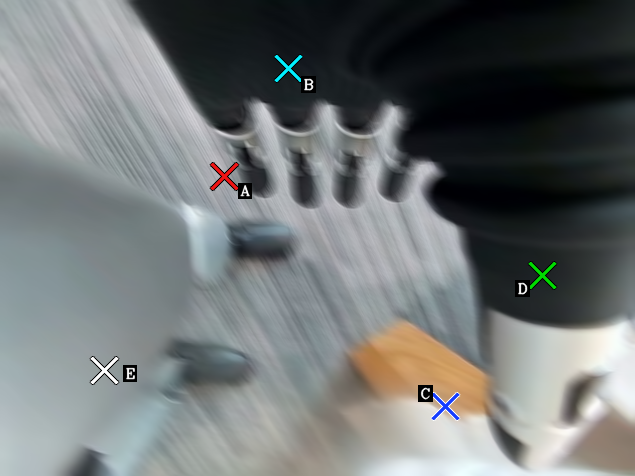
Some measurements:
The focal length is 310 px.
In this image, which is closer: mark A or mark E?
Mark E.
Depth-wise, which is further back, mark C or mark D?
Mark C.
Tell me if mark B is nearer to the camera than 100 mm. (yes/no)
Yes.
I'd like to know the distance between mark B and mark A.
~453 mm.
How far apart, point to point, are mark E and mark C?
~354 mm.
